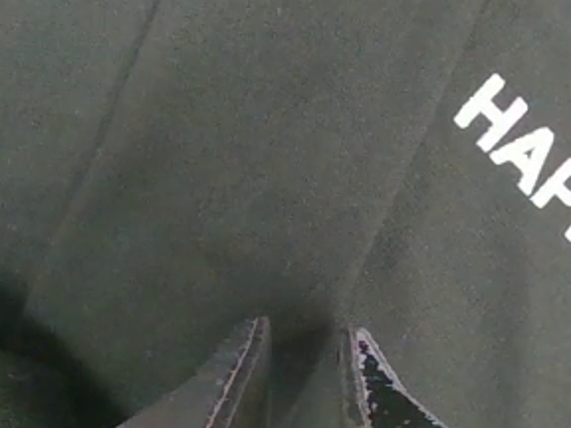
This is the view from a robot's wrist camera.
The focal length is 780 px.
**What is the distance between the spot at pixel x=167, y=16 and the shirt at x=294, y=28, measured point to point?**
Approximately 0.022 m

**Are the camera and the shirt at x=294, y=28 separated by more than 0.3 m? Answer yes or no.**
No

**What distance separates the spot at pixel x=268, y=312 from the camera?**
Approximately 0.152 m

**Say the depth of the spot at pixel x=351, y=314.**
Approximately 0.153 m

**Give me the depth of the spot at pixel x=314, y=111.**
Approximately 0.143 m

